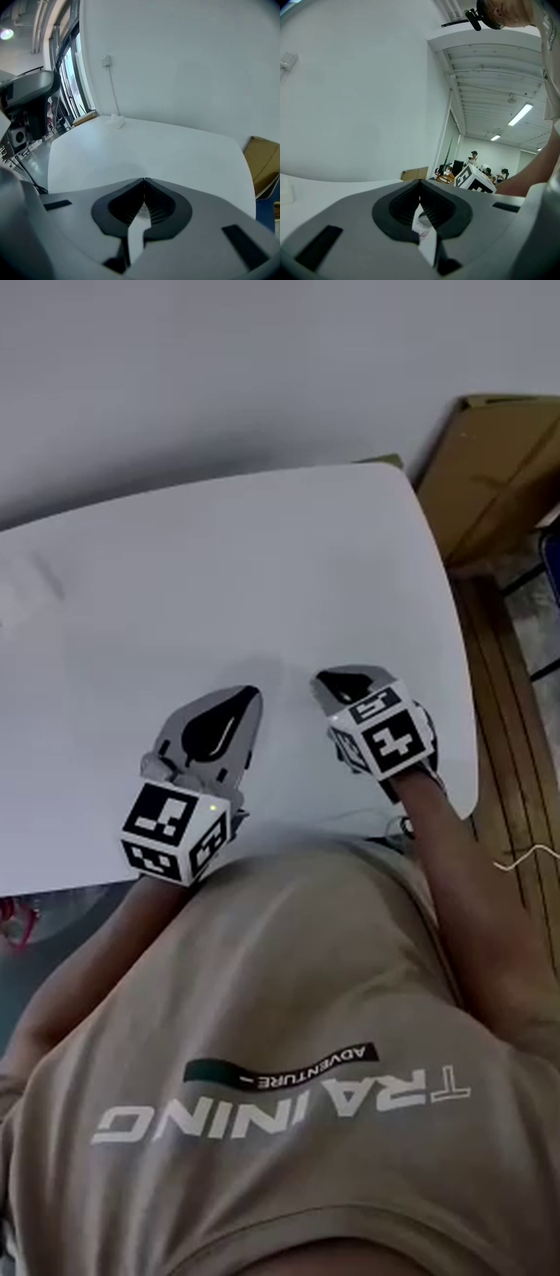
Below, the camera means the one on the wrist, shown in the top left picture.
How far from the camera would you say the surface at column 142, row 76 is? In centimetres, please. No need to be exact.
46 cm.
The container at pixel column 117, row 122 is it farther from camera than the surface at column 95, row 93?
No.
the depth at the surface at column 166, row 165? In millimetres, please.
228 mm.
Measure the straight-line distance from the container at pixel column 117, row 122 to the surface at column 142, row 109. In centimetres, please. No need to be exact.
23 cm.
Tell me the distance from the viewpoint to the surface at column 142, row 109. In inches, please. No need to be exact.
24 in.
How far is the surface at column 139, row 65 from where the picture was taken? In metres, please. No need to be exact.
0.43 m.
